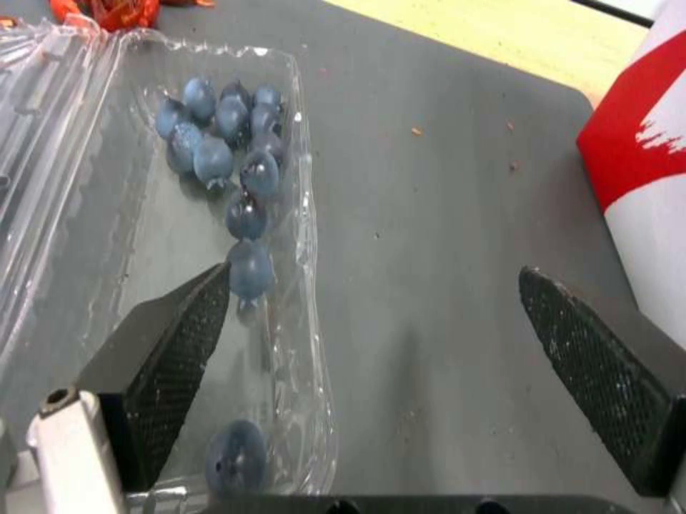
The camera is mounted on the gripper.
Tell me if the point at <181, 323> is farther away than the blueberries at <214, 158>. no
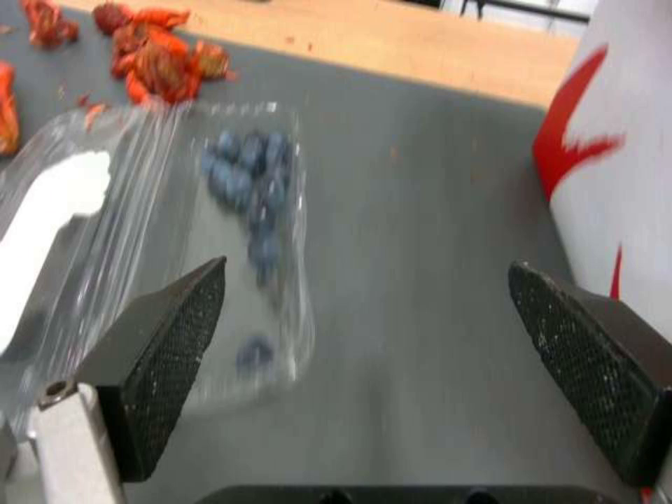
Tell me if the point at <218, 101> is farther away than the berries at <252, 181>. yes
